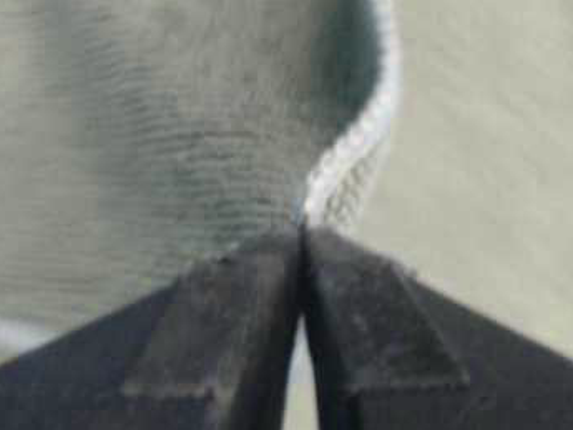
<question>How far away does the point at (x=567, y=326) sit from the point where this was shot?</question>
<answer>Around 28.2 centimetres.</answer>
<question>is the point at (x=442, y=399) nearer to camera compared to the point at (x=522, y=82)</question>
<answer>yes</answer>
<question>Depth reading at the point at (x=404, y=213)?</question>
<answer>Somewhere near 28.0 centimetres.</answer>
